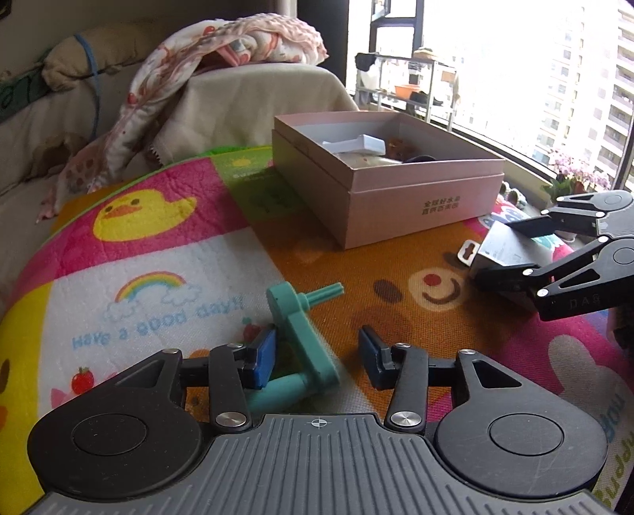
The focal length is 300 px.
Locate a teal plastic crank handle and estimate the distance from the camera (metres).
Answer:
(301,337), 0.132 metres

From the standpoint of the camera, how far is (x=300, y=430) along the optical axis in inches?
2.28

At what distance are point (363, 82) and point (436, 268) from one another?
2774 mm

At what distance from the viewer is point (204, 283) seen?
0.201 m

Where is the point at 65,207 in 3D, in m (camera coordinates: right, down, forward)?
(-0.374, -0.081, 0.315)

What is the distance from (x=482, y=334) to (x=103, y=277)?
284 mm

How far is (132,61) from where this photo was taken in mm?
663

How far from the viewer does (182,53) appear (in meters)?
0.388

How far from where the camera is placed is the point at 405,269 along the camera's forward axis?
0.220 metres

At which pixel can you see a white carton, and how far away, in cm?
(499,246), 18.9 cm

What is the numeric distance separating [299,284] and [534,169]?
209.9 centimetres

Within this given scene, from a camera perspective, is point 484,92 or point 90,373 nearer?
point 90,373

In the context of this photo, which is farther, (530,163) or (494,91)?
(494,91)

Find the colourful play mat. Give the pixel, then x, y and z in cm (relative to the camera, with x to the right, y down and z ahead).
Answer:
[167, 262], at (-12.0, 0.0, 21.5)

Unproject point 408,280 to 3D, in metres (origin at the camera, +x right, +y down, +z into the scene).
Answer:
(0.067, 0.013, 0.211)

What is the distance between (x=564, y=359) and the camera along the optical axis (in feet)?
0.482

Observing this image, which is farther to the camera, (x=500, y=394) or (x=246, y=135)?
(x=246, y=135)

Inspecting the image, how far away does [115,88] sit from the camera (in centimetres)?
67.7

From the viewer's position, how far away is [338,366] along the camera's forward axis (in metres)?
0.156

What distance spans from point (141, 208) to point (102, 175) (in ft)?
0.710

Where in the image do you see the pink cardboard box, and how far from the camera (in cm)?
[396, 198], 22.3 cm
